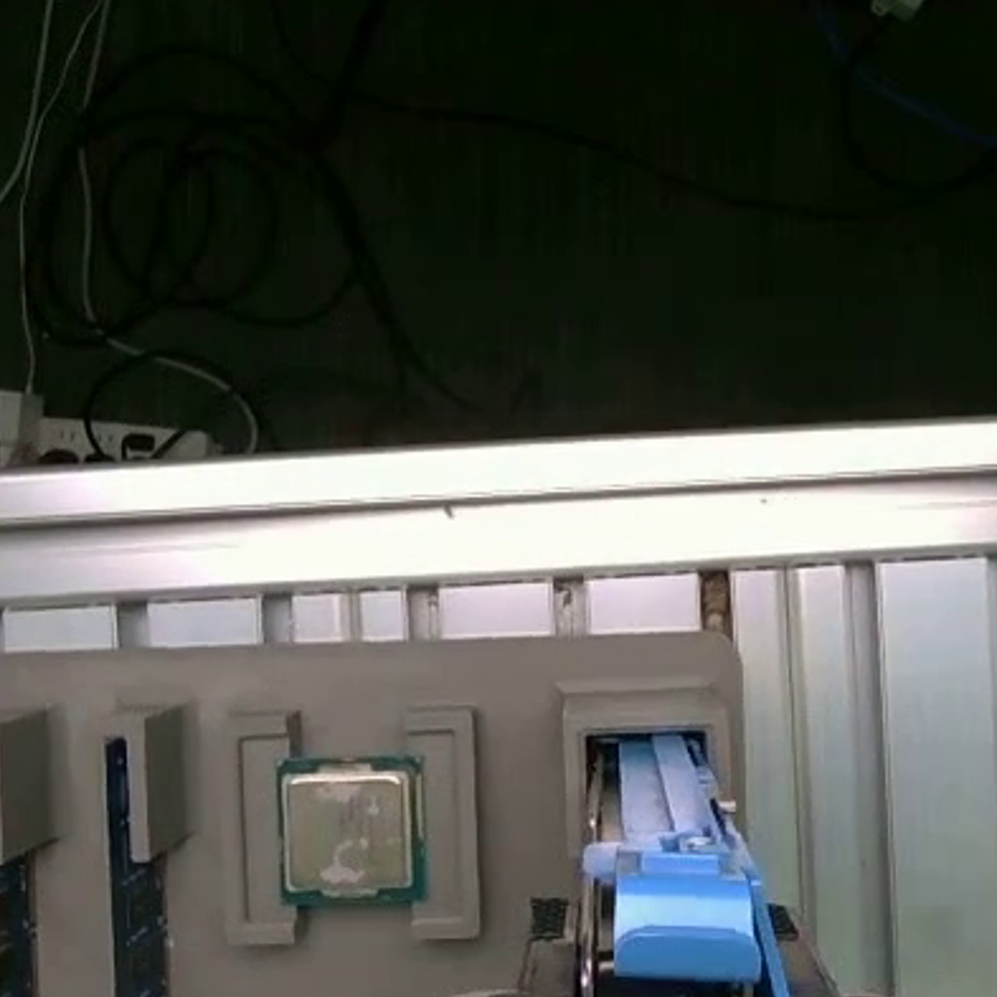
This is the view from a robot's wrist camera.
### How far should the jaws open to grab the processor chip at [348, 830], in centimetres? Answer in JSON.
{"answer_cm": 3.6}

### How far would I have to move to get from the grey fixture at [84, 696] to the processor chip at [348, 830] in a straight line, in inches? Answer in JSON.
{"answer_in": 3.2}

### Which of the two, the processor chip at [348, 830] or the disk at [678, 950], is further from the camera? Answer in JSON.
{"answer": "processor chip"}

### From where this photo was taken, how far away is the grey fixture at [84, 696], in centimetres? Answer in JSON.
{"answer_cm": 26.6}

